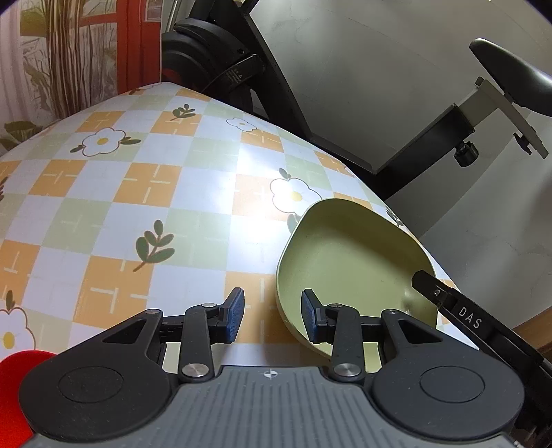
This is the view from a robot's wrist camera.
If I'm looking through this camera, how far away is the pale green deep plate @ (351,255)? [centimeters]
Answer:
22.0 centimeters
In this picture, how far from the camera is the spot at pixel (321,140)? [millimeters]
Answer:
572 millimeters
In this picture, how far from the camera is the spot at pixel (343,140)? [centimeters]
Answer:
78.7 centimeters
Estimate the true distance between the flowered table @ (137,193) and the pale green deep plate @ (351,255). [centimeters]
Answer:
20.3 centimeters
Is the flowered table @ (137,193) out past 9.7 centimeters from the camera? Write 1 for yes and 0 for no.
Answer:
1
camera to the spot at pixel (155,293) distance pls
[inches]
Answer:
6.6 inches
